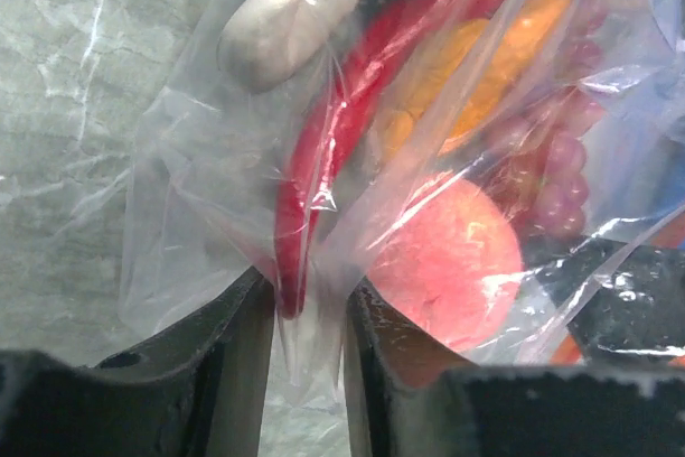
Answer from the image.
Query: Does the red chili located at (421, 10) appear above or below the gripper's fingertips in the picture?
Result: above
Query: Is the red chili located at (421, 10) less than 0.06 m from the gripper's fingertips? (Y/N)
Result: N
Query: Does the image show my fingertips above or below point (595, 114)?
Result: below
